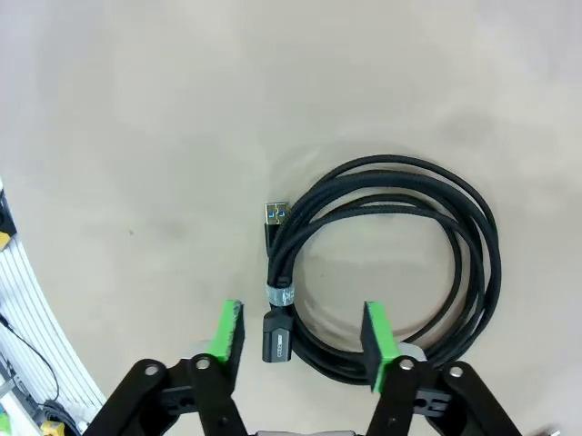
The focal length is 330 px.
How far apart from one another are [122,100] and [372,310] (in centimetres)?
19.5

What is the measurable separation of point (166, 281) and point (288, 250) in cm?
9.8

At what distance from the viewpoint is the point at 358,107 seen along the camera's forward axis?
0.563 feet

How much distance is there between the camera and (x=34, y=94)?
191mm

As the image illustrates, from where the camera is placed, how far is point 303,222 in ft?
0.611

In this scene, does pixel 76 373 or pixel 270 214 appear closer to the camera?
pixel 270 214

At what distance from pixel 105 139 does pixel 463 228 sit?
9.34 inches

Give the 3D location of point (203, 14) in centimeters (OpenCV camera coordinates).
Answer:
(-5.3, -12.7, 16.4)

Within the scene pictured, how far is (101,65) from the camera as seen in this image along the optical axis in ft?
0.590

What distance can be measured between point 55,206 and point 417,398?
0.901 feet

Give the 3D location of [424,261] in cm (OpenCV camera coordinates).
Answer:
(8.3, 2.3, 19.3)

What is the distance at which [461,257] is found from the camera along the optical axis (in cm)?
18.7

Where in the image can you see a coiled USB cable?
[283,269]

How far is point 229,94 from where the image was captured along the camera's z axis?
17.8 cm

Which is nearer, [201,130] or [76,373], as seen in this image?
[201,130]

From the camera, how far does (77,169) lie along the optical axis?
8.07 inches

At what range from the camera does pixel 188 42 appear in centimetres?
17.1
